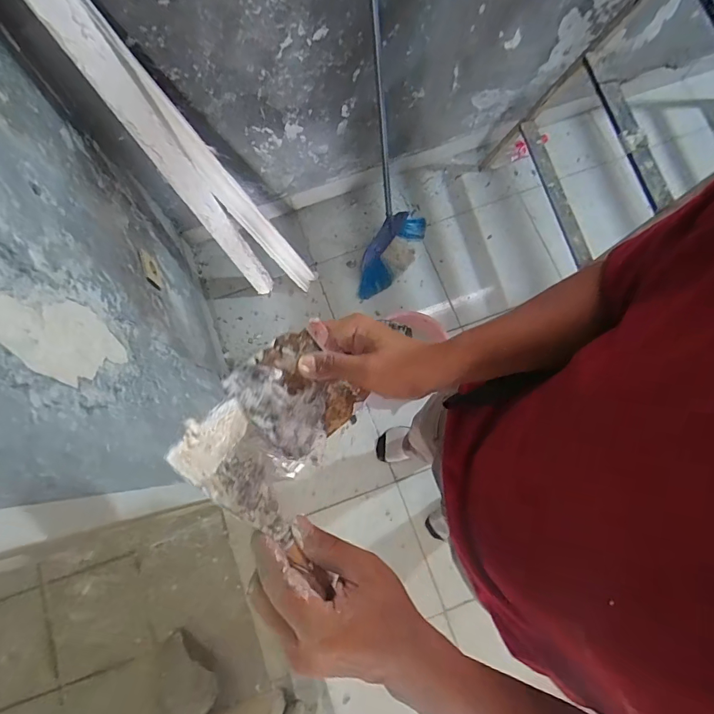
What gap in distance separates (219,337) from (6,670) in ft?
3.99

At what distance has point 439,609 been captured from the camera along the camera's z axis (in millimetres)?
1300

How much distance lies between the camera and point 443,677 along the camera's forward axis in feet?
0.98

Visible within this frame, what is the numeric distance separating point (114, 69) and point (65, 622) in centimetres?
154.1

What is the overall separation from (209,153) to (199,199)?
121mm

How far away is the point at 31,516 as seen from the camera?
0.44 m

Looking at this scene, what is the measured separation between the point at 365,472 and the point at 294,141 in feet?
3.46

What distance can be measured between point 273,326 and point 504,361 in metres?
1.24

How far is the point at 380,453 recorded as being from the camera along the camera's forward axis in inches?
55.72

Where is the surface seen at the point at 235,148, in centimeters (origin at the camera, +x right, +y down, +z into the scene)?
(-35.0, -60.1, 124.7)

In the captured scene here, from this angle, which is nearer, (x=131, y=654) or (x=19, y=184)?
(x=19, y=184)

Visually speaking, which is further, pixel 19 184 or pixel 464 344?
pixel 19 184

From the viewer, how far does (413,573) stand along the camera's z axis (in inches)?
52.35

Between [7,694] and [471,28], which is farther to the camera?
[7,694]

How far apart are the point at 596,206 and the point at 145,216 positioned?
5.397 feet

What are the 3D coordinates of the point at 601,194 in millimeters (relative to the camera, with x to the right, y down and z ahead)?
(962, -636, 1698)

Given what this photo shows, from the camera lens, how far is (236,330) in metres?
1.55

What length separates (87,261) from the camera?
756mm

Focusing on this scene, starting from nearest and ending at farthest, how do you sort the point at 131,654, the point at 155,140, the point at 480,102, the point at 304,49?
the point at 155,140, the point at 304,49, the point at 131,654, the point at 480,102

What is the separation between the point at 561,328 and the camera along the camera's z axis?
38.8 centimetres

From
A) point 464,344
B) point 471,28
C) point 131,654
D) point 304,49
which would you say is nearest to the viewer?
point 464,344

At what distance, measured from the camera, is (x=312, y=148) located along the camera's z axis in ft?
4.45

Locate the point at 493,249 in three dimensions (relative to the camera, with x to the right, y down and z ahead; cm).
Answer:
(49.9, -39.2, 157.8)
